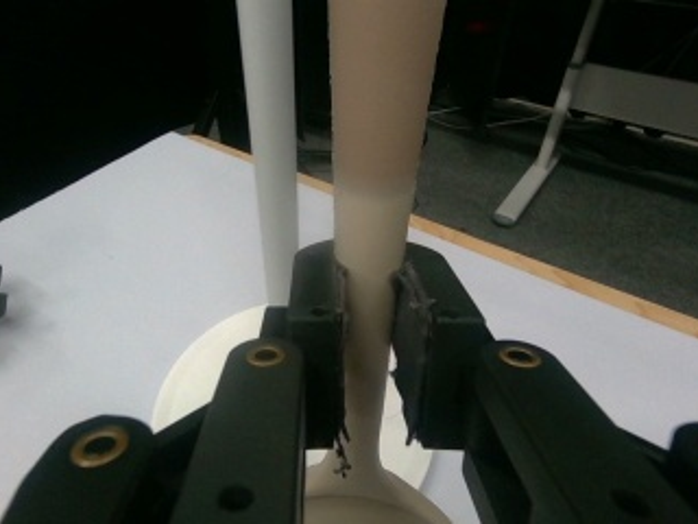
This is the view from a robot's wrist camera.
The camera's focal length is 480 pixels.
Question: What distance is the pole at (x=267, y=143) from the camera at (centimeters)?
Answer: 19.4 centimeters

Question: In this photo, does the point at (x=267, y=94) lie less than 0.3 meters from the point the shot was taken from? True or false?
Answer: true

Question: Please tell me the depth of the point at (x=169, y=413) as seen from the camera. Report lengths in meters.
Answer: 0.344 meters

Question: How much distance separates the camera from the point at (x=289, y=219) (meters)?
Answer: 0.223 meters

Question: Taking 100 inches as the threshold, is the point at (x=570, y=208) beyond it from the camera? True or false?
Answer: false

